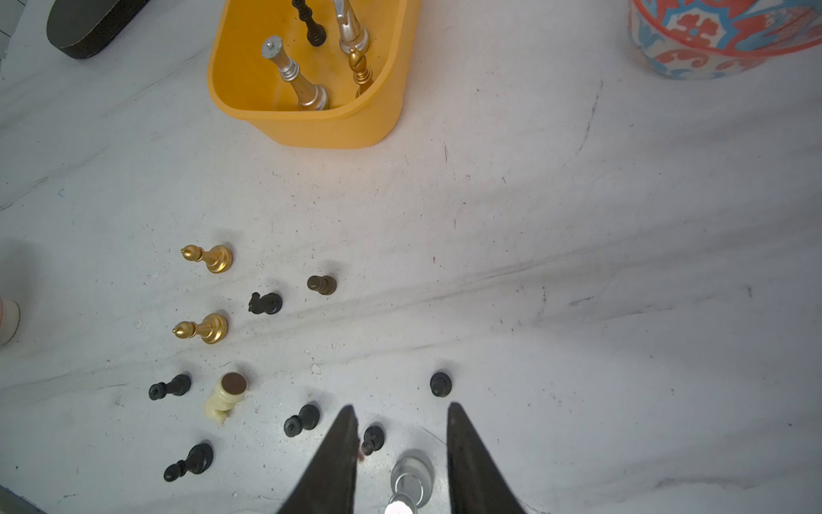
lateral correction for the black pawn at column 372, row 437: Left
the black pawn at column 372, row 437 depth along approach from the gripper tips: 3 inches
